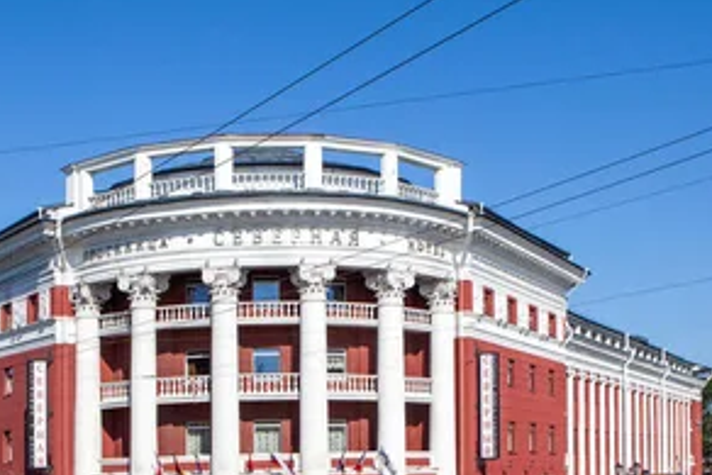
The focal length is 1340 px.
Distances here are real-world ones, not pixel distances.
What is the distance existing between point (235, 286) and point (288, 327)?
123 inches

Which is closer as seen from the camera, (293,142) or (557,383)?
(293,142)

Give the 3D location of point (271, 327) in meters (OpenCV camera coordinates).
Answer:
(-3.47, 3.72, 55.16)

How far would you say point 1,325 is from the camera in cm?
6511

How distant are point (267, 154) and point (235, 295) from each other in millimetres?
6937

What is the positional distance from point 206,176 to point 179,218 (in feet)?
6.53

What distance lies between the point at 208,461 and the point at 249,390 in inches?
137

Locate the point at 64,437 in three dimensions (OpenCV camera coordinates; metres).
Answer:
(-12.72, 8.72, 58.06)

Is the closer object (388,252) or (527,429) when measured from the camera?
(388,252)

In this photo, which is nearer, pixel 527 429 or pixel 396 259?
pixel 396 259

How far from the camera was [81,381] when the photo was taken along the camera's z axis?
57376mm

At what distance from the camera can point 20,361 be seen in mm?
62161

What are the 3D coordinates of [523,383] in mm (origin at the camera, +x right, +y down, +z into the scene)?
(8186, 7169, 65361)

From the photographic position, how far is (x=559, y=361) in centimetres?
7197

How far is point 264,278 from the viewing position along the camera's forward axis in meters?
55.3

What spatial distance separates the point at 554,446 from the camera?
70.6 meters

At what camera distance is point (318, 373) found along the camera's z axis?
52855mm

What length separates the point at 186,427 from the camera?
55.9m

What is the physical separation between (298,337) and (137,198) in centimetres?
870

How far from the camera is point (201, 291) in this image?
56034mm

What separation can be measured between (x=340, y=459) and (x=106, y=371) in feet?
38.0
